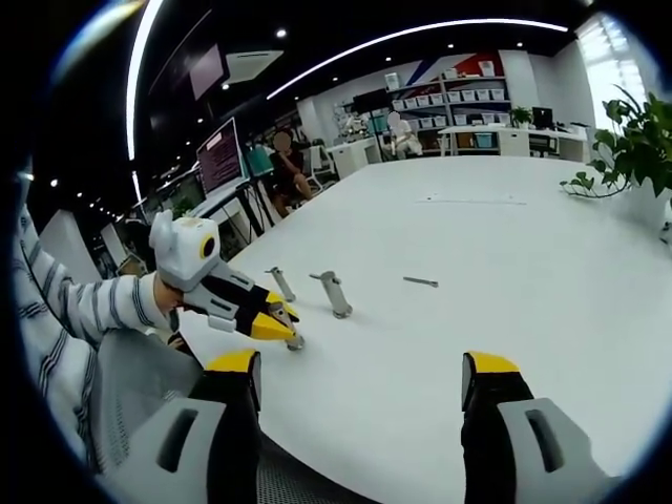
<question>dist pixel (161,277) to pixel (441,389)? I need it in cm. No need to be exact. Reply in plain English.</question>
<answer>Pixel (161,277) and pixel (441,389) are 31 centimetres apart.</answer>
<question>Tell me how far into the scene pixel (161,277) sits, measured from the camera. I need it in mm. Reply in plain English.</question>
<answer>Seen from the camera, pixel (161,277) lies at a depth of 182 millimetres.</answer>
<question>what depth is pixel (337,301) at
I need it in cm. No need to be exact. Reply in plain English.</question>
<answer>Relative to the camera, pixel (337,301) sits at a depth of 28 centimetres.</answer>
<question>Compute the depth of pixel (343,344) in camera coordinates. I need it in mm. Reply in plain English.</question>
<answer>Seen from the camera, pixel (343,344) lies at a depth of 250 millimetres.</answer>
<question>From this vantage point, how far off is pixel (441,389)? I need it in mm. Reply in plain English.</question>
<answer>Looking through the camera, pixel (441,389) is about 169 millimetres away.</answer>
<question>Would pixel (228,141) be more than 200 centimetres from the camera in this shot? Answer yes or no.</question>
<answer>No.</answer>
